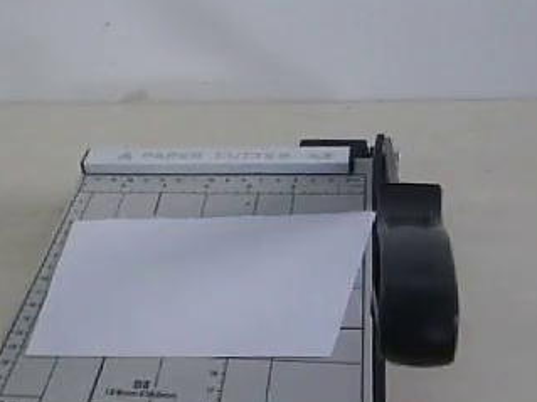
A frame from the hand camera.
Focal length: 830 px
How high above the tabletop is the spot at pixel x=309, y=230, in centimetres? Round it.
4cm
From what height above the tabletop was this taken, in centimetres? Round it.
31cm
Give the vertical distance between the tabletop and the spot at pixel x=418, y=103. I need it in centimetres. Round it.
0cm
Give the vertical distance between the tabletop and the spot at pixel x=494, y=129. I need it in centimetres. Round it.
0cm
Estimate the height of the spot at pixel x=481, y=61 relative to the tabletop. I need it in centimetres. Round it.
3cm
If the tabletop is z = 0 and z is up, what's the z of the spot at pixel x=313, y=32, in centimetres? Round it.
6cm
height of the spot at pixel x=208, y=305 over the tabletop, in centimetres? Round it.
4cm
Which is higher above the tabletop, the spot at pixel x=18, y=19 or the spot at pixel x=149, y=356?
the spot at pixel x=18, y=19
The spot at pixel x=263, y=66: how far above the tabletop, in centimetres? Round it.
3cm
